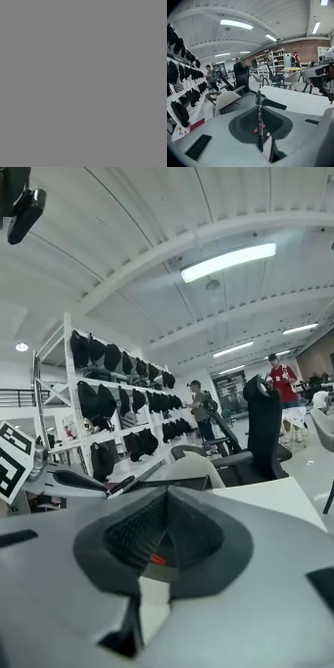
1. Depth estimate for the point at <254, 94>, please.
Depth: 0.31 m.
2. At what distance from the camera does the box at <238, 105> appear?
0.25 m from the camera.
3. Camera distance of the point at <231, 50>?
Depth: 3.82 m.
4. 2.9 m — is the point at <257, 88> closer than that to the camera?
Yes
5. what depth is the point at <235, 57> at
It's 5.10 m away.
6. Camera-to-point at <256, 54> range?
I'd estimate 4.71 m.
